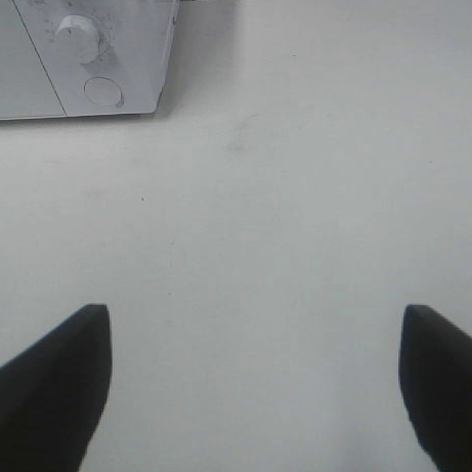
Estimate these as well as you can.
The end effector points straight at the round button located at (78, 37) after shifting 143 mm to the left and 50 mm up.
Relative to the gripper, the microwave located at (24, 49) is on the left.
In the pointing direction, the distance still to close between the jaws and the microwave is 385 mm.
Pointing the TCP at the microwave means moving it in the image up.
